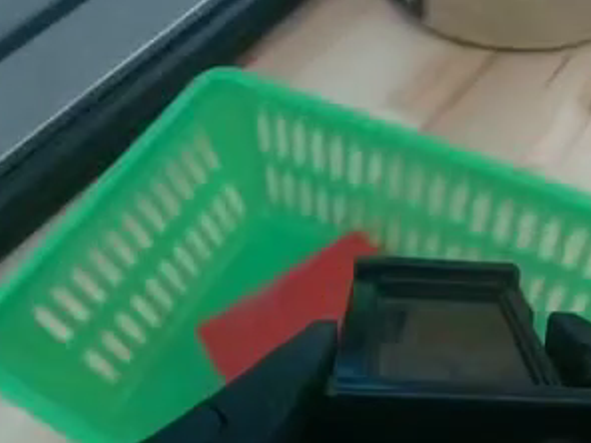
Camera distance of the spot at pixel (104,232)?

19.7 centimetres

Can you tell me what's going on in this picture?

A black gripper is held over a green plastic basket with a flat red item inside, on a light wood-patterned surface.

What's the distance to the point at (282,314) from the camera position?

20.1 centimetres

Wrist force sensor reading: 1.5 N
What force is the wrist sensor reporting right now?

The wrist sensor is reporting 1.5 N.

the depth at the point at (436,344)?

9.4 centimetres

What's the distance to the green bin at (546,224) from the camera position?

16.8 centimetres

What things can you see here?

A green basket, a flat red item, a black gripper, a dark-edged panel at the upper left, part of a round object at the top right, and a wood-patterned surface.

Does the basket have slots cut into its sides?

Yes, rows of slots.

